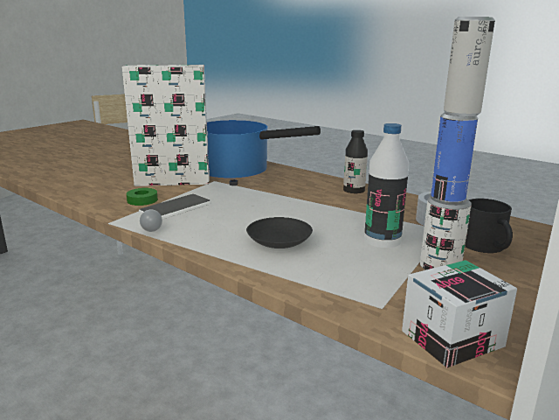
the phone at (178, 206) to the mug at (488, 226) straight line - 62.0 cm.
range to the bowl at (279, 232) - 94.3 cm.
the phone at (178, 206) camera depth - 106.3 cm.
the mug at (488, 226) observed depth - 85.9 cm.
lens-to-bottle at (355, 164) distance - 115.0 cm.
